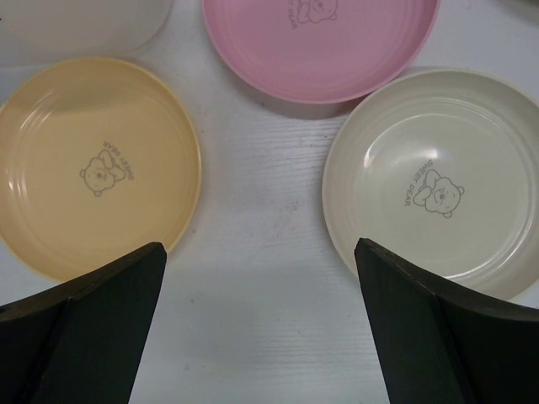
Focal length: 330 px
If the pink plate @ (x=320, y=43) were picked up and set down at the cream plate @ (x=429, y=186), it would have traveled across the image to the right.
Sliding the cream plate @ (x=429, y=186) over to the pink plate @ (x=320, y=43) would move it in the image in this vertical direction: up.
